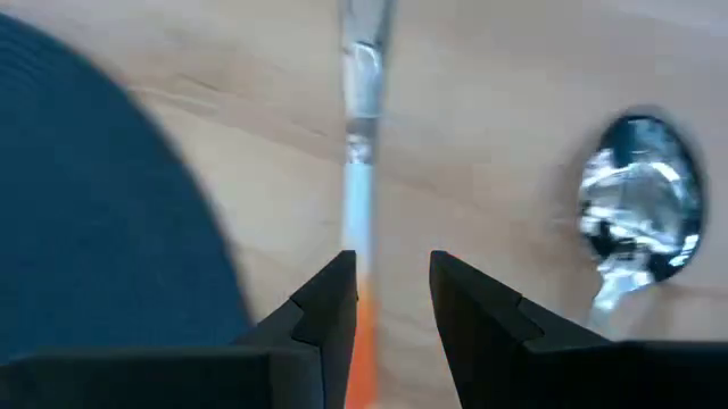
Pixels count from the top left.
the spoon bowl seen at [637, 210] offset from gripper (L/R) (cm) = right by 9.1
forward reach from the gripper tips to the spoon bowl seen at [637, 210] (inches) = 1.2
